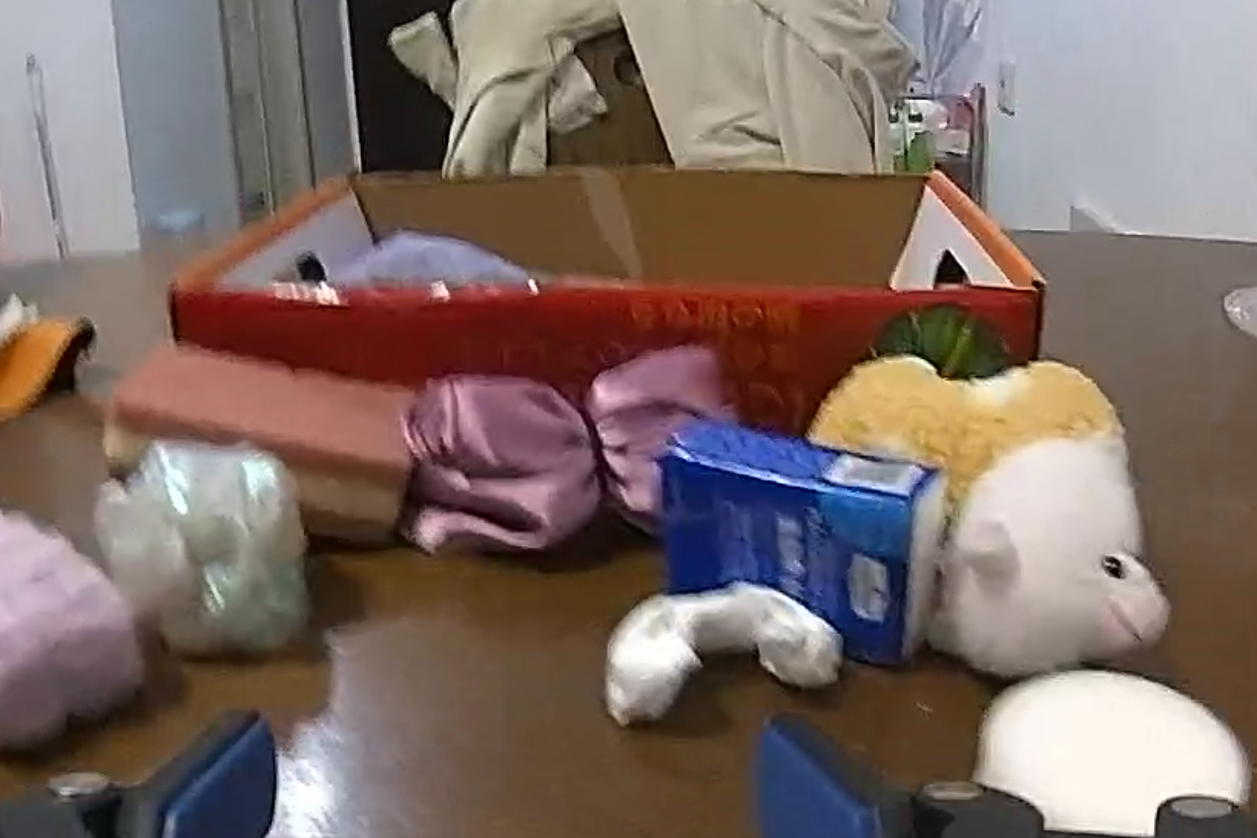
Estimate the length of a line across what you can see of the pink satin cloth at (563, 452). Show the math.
Real span ≈ 4.8 cm
Edge pixels: (555, 388), (574, 534)
Span in the image = √((574 − 555)² + (534 − 388)²) = 147 px
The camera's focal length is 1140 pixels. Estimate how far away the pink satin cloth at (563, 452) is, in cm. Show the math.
Distance = focal length × real span ÷ span in the image = 1140 × 4.8 ÷ 147 = 37.2 cm
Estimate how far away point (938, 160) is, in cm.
201.9
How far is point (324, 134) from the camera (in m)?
4.608
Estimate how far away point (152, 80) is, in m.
2.978
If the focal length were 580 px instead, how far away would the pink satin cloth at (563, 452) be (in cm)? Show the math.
Distance = focal length × real span ÷ span in the image = 580 × 4.8 ÷ 147 = 18.9 cm
